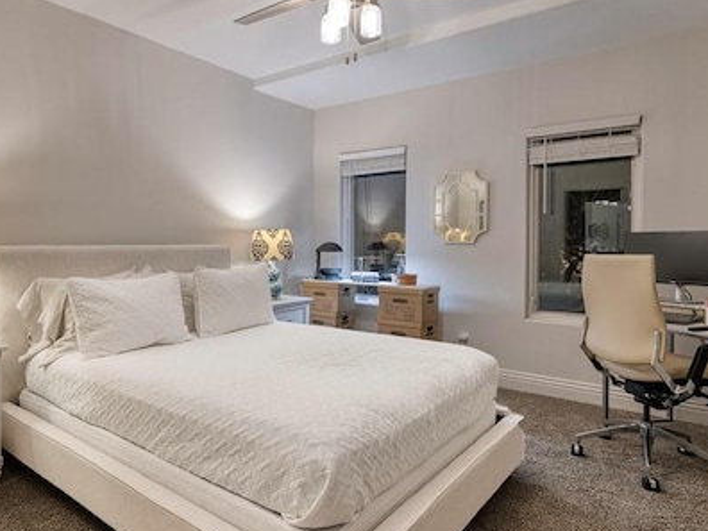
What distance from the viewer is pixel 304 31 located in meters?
3.42

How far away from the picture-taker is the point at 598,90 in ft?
13.0

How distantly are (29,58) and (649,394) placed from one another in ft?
13.6

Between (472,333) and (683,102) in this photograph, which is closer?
(683,102)

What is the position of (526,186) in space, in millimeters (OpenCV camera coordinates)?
(1390, -669, 4244)

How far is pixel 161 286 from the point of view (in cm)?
273

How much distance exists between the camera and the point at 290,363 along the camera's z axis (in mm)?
2280

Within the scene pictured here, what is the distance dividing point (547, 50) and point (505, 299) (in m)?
2.01

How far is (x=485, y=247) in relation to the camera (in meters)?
4.45

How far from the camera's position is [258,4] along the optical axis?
3007 mm

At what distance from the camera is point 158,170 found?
3.53m

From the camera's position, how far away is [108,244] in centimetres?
317

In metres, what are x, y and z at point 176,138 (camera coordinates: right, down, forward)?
(-1.47, -1.04, 3.66)

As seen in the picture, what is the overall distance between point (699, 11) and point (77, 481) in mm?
4485

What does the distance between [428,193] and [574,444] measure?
7.99ft

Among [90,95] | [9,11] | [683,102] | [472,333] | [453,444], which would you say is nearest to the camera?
[453,444]

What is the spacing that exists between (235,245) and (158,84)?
1549mm

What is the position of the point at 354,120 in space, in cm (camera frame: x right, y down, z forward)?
(-3, -155, 506)

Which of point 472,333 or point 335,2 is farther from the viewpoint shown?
point 472,333

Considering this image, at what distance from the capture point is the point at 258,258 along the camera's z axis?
431 centimetres

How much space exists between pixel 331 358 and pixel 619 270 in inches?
69.6

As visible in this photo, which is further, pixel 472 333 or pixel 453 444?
pixel 472 333

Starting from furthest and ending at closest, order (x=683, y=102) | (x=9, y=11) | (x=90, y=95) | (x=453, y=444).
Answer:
(x=683, y=102) → (x=90, y=95) → (x=9, y=11) → (x=453, y=444)
